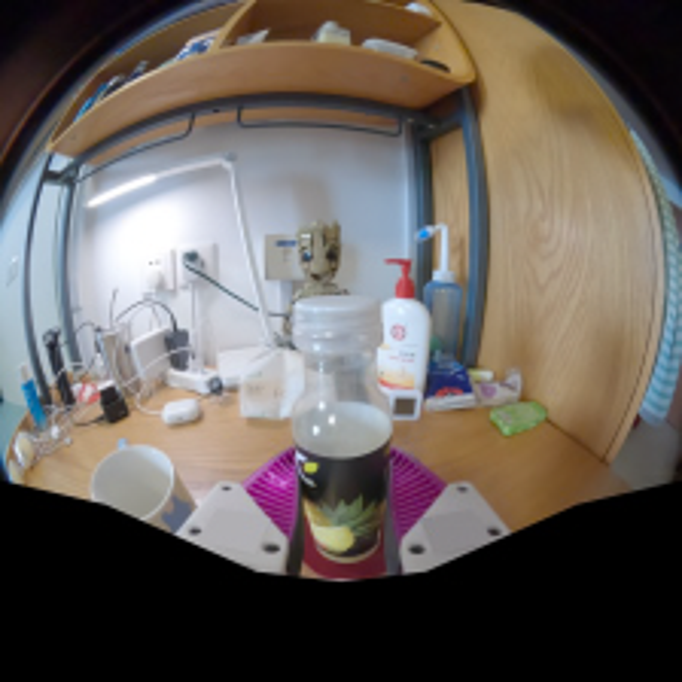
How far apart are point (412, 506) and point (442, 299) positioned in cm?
38.6

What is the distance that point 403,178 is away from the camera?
51.9 cm

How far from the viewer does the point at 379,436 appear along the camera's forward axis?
0.100 meters

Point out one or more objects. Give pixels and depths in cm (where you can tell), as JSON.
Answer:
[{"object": "white cup", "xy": [138, 479], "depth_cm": 14.1}, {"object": "wooden shelf", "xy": [275, 83]}, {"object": "clear bottle", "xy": [342, 458]}, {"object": "red-capped white bottle", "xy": [400, 339], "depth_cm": 34.5}, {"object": "wooden table", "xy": [534, 464], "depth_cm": 21.6}]

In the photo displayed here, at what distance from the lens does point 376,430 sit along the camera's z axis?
0.327 ft

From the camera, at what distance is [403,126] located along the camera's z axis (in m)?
0.462

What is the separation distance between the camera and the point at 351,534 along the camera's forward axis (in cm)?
11.4

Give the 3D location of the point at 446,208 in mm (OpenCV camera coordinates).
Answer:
(212, -268, 468)

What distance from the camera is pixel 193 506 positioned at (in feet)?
0.453

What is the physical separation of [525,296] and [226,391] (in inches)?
19.22

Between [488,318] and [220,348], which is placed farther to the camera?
[220,348]

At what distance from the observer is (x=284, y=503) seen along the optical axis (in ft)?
0.285

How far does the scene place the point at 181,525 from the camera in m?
0.114

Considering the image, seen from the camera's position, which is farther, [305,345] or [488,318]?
[488,318]

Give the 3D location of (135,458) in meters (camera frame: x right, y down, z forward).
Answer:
(-0.165, 0.095, 0.144)

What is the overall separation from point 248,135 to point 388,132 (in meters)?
0.285

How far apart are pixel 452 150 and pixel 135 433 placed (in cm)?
74.3

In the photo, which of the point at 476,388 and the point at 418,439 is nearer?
the point at 418,439
